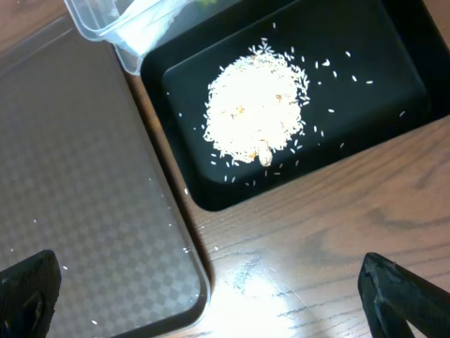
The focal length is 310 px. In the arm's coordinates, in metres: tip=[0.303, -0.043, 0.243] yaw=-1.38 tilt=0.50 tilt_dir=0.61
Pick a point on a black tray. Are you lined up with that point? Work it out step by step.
Black tray: pixel (383, 29)
Where the gripper would land: (255, 204)
Gap right in the picture ≈ 0.131 m
Gap up in the picture ≈ 0.183 m
Picture right, in the arm's axes = (cos(yaw), sin(yaw)) = (cos(-1.38), sin(-1.38)) = (0.190, -0.982)
Picture up, in the arm's axes = (-sin(yaw), cos(yaw)) = (0.982, 0.190)
Move = gap right · picture right + gap up · picture up = 0.131 · (0.190, -0.982) + 0.183 · (0.982, 0.190) = (0.205, -0.094) m
New position = tip + move = (0.303, -0.043) + (0.205, -0.094) = (0.508, -0.137) m
Length of the move = √(0.205² + (-0.094)²) = 0.226 m
Lined up (within 0.02 m)? 0.226 ≥ 0.02, so no
